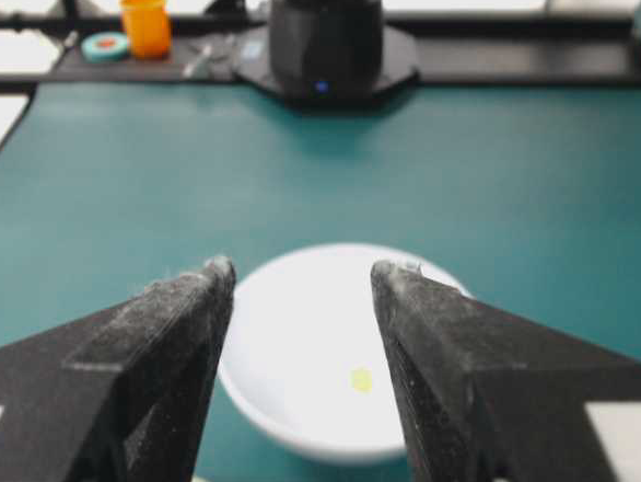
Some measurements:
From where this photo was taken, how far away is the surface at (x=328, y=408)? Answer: Around 43.1cm.
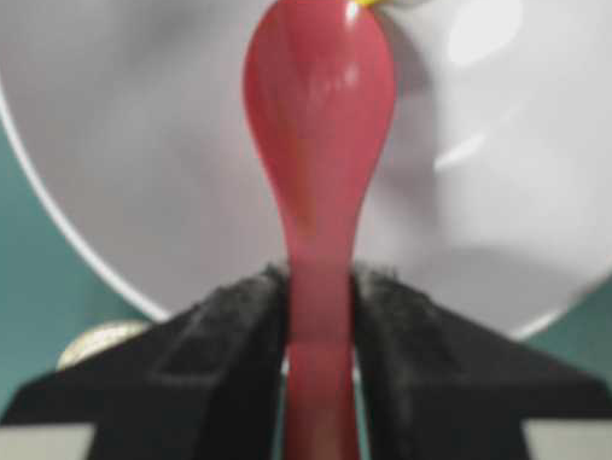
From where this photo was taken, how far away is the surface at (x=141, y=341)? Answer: Around 10.5cm.
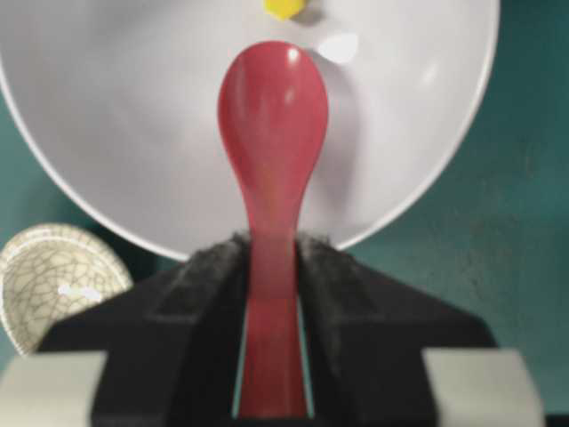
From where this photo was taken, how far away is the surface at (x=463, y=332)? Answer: Around 8.3cm.
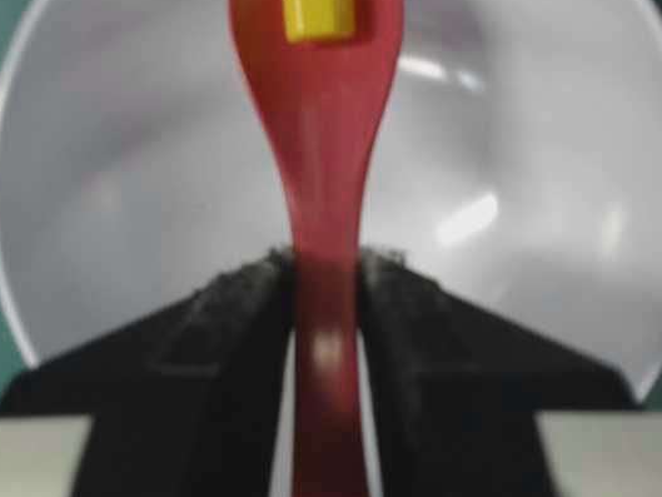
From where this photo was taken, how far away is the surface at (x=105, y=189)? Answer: Around 21.0cm.
